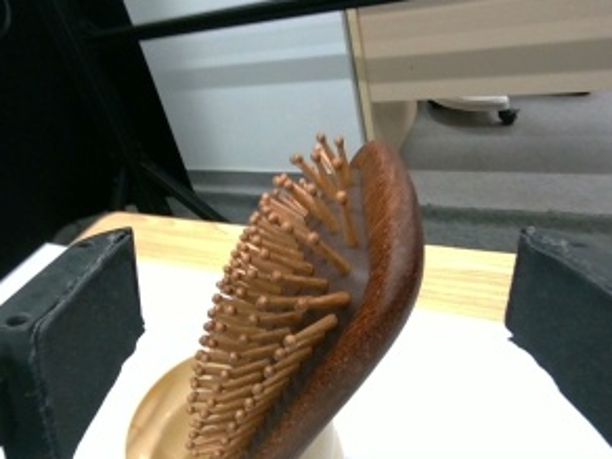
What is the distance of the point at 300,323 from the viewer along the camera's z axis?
11.9cm

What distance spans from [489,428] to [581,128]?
165.4 centimetres

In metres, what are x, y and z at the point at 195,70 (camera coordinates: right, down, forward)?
(-0.373, -0.539, 1.509)

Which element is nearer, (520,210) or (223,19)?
(223,19)

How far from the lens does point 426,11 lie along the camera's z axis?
1.17 meters

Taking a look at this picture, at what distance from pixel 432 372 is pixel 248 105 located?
4.406ft

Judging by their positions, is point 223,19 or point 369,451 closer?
point 369,451

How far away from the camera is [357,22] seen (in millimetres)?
1242

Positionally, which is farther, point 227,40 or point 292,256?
point 227,40

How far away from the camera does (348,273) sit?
0.11 m

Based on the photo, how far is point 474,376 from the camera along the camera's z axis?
29.7cm

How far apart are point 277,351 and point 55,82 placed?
153.2 centimetres

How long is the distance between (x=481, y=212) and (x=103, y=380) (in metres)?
1.42

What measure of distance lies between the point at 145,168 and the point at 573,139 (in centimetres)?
142.9

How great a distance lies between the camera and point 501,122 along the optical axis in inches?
69.22

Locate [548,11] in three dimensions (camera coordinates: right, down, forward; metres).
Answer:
(0.563, -0.509, 1.076)

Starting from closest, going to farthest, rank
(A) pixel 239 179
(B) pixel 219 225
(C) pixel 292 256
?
(C) pixel 292 256 → (B) pixel 219 225 → (A) pixel 239 179

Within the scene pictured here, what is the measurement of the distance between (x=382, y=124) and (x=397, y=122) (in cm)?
17.1

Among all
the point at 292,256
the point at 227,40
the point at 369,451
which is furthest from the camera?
the point at 227,40

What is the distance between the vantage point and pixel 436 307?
0.37 m

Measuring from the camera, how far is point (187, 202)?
144.2 centimetres

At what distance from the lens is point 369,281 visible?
0.348ft

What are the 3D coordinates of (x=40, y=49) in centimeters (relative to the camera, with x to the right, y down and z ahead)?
(-78.7, -53.6, 129.4)
